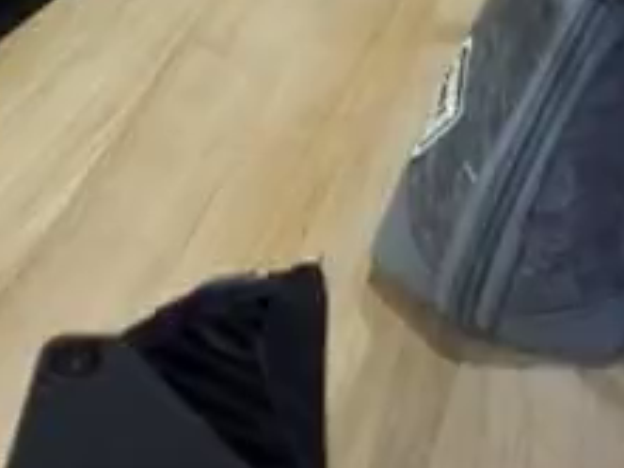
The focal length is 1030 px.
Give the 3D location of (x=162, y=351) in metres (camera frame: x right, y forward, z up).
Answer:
(-0.024, 0.167, -0.019)

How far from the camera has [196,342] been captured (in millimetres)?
169

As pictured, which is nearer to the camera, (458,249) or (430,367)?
(458,249)

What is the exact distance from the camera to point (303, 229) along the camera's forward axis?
1.073 feet

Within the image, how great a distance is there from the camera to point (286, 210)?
334 mm

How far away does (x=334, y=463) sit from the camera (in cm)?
26.6

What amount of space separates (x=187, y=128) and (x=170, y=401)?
0.731 ft

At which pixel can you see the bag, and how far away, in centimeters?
[619,139], 25.7 centimeters

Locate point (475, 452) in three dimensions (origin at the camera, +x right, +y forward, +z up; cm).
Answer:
(4.3, 26.6, -5.7)

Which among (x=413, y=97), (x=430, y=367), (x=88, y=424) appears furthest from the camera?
(x=413, y=97)

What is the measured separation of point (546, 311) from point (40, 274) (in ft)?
0.504

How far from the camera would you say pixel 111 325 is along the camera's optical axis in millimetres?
302

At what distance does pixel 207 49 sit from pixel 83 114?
57mm

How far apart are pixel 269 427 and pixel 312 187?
0.619 ft

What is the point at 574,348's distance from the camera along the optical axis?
0.904ft

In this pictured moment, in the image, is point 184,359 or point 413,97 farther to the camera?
point 413,97

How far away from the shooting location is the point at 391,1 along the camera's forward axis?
1.370ft

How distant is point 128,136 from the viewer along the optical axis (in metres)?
0.363
